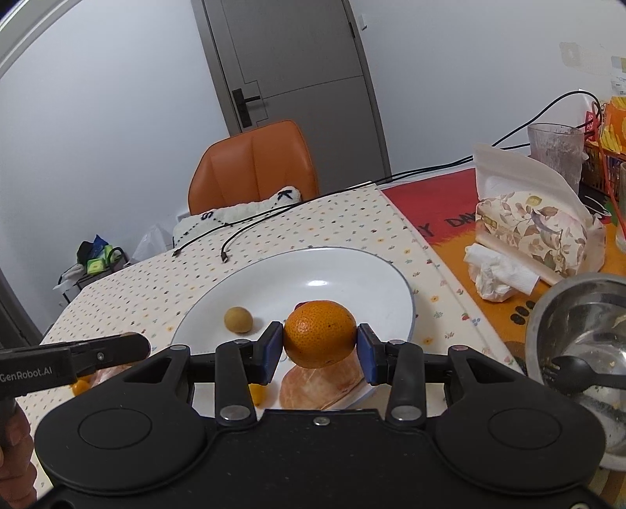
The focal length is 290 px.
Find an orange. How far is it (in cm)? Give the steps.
Position in the image: (320, 331)
Opposite edges: (319, 300), (319, 367)
Apparent size = 367 − 300 = 67 px
Physical size ≈ 3.1 cm
Depth = focal length × physical size ÷ apparent size = 290 × 3.1 ÷ 67 = 13.4 cm
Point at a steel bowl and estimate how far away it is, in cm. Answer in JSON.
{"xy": [568, 310], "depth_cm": 14.3}
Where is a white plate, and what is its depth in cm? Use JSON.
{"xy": [353, 278], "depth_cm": 27.0}
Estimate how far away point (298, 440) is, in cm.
4.9
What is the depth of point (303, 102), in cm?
150.8
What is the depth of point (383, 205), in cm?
44.5
